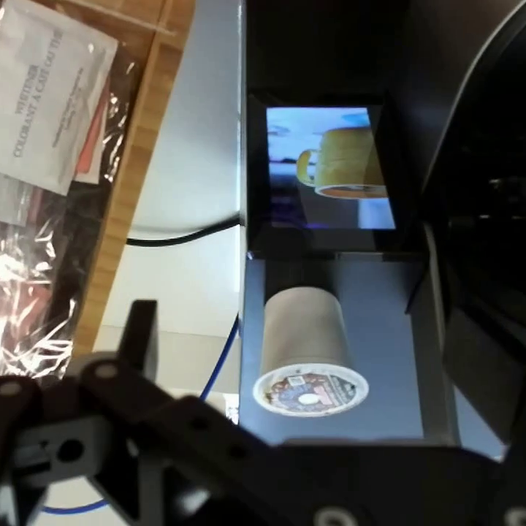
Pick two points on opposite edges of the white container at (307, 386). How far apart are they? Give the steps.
Actual size ≈ 6.0 cm
Edge pixels: (310, 287), (310, 416)
Apparent size = 416 - 287 = 129 px
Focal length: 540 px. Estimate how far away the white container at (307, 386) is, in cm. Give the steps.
Distance = focal length · actual size / apparent size = 540 · 6.0 / 129 = 25.1 cm
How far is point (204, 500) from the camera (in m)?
0.082
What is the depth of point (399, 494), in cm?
8.4
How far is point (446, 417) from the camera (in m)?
0.214
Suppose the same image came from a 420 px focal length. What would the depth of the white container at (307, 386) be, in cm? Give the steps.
Distance = focal length · actual size / apparent size = 420 · 6.0 / 129 = 19.5 cm
